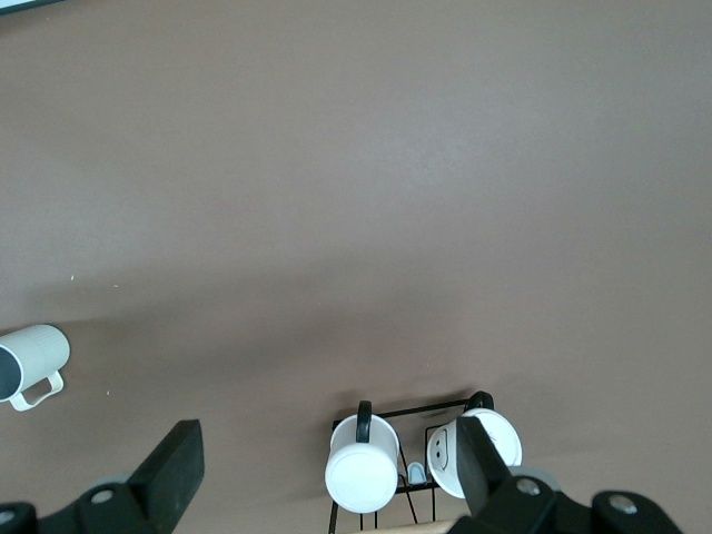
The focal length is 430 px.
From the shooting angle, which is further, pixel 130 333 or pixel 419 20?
pixel 130 333

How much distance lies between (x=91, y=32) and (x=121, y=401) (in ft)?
1.744

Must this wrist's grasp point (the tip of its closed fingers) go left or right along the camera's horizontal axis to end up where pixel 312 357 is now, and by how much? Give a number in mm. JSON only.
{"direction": "left", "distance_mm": 58}

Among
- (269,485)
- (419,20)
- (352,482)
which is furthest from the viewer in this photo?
(269,485)

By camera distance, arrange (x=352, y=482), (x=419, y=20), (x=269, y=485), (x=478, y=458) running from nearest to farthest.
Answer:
(x=478, y=458), (x=352, y=482), (x=419, y=20), (x=269, y=485)

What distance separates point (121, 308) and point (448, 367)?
494mm

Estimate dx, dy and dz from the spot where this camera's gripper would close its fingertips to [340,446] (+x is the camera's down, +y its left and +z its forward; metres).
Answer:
(0.158, 0.011, 0.362)

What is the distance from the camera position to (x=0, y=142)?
60.4 cm

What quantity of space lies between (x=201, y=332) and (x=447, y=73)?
503 millimetres

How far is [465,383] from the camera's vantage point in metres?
0.636

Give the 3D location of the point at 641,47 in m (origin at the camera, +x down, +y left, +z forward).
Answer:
(-0.288, -0.367, 0.554)

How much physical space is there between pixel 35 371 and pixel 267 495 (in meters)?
0.381

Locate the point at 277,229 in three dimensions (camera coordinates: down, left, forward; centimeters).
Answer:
(-5.5, 11.5, 61.0)

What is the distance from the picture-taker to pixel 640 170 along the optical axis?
1.898 ft

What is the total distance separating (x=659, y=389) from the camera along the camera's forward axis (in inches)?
24.66

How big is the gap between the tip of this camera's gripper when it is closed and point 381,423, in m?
0.442

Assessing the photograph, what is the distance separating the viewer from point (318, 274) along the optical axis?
2.030ft

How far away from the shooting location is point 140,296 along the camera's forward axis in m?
0.634

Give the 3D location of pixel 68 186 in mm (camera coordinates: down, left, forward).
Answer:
(-118, 416, 611)

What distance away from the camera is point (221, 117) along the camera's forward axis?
1.929 ft

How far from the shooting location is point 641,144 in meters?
0.573

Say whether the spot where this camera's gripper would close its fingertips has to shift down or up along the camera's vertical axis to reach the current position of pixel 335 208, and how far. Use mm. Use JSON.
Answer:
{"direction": "up", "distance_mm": 144}

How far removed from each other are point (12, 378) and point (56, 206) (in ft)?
0.793

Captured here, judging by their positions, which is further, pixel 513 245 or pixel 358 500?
pixel 513 245

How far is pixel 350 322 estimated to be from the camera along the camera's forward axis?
2.061 ft

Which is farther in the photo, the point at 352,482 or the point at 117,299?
the point at 117,299

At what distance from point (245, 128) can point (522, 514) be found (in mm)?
586
